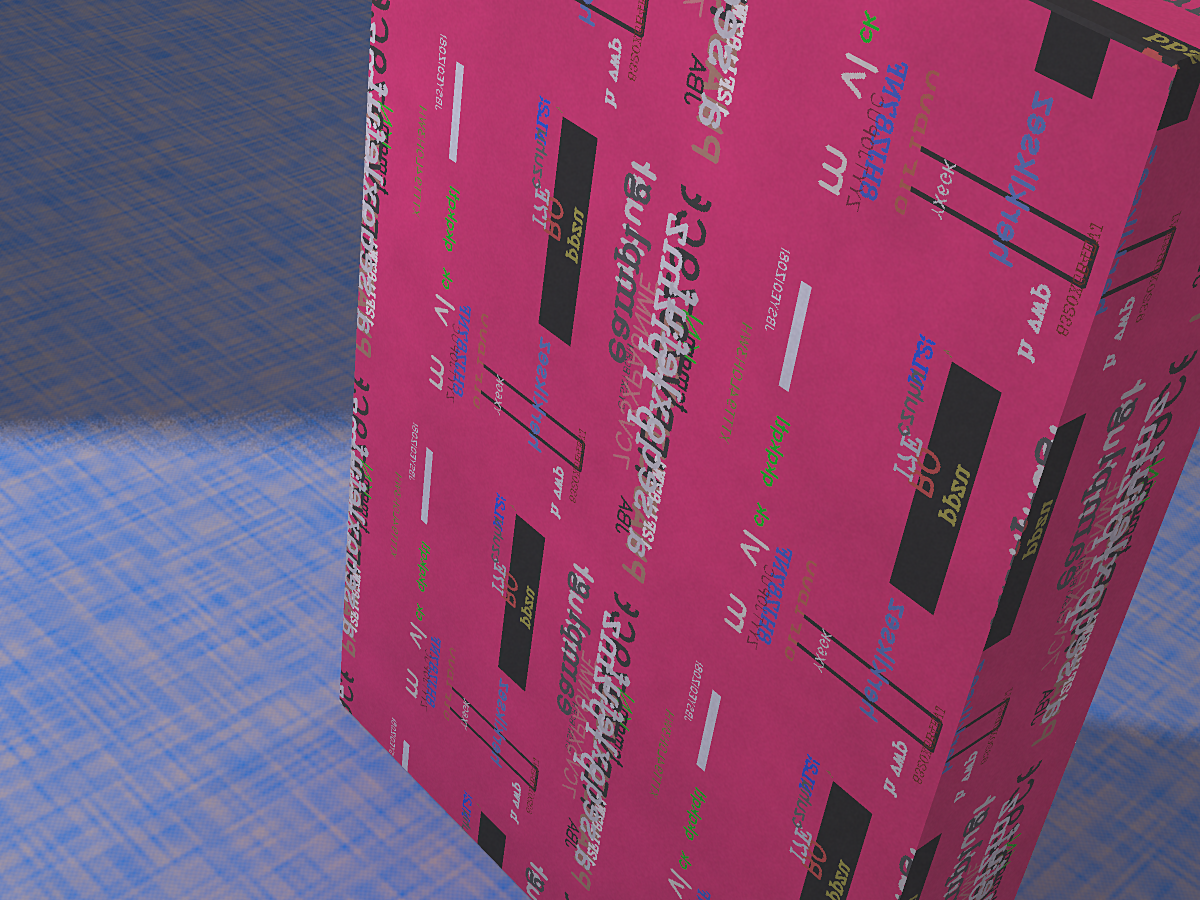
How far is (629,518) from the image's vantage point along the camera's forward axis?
388 millimetres

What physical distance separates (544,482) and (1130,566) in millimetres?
132

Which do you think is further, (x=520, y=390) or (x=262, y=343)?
(x=262, y=343)

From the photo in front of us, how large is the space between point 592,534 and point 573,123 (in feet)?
0.309

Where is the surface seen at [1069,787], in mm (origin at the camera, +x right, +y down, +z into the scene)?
(141, 101, 536)

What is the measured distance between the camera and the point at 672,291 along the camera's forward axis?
353 mm

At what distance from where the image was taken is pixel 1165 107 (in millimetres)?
257

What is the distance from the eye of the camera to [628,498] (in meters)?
0.386

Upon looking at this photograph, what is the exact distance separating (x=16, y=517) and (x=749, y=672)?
11.86 inches

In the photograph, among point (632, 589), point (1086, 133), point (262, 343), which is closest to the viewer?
point (1086, 133)

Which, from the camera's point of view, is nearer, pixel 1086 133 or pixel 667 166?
pixel 1086 133

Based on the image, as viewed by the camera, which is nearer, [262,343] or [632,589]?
[632,589]

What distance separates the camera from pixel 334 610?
22.05 inches

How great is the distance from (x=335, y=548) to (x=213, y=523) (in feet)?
0.136

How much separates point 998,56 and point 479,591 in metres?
0.216

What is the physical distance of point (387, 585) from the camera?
18.95 inches

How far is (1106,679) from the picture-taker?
57.8 cm

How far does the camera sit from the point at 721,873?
0.405 metres

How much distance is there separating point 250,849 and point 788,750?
0.582 feet

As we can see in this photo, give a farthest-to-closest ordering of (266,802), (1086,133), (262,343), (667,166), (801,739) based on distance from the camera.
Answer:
(262,343)
(266,802)
(801,739)
(667,166)
(1086,133)

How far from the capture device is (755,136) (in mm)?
321

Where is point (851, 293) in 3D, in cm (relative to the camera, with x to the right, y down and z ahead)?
(4.5, -2.8, 31.6)

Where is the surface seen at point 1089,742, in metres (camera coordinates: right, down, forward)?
(0.152, 0.091, 0.553)
